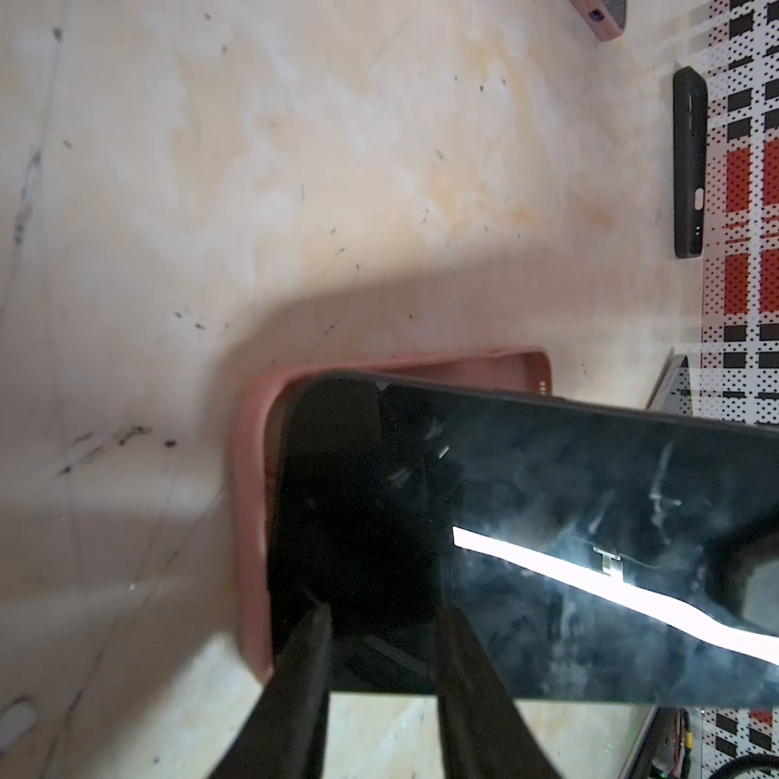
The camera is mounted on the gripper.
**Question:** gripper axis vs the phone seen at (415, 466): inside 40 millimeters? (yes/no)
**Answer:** Yes.

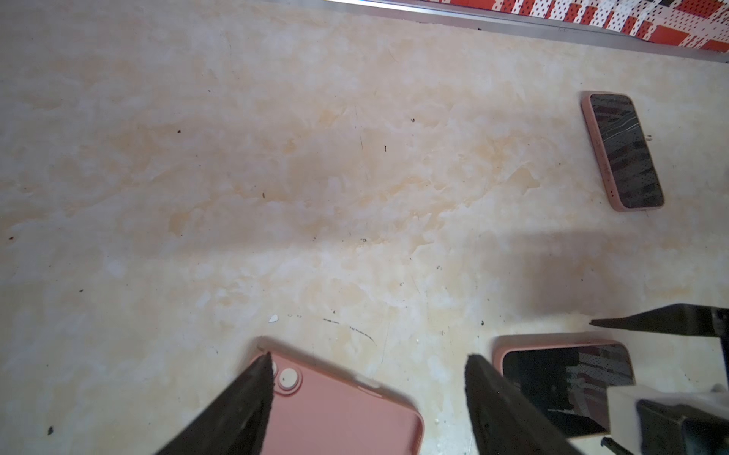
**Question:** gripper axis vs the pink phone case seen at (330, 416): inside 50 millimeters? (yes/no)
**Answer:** No.

